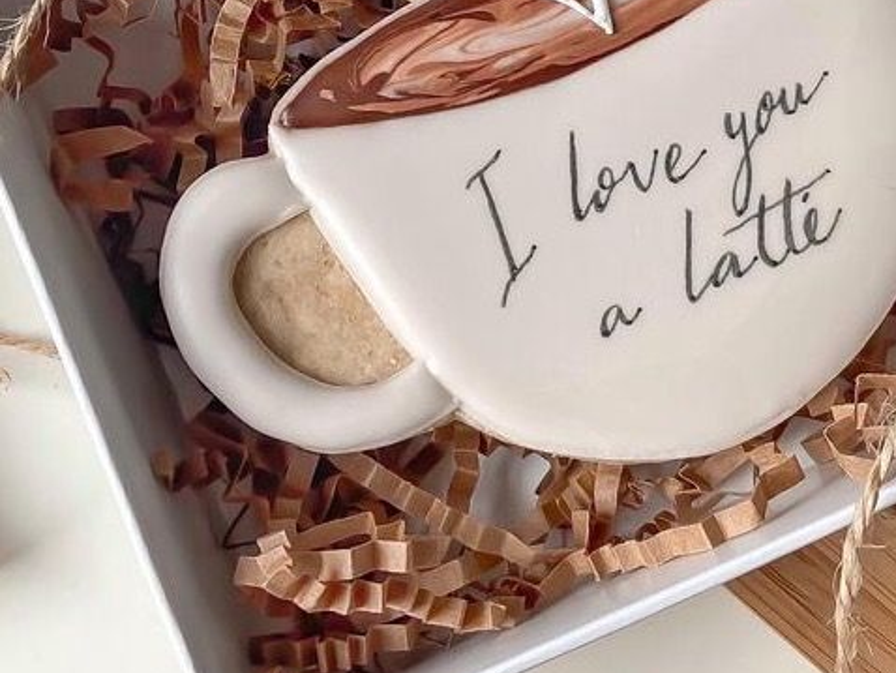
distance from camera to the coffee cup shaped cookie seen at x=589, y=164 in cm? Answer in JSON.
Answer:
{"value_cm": 29.0}
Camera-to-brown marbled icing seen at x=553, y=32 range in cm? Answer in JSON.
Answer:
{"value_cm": 29.0}
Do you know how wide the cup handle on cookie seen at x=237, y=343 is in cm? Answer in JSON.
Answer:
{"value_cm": 2.5}
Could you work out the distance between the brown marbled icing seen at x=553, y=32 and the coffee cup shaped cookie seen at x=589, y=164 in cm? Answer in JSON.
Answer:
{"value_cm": 1.7}
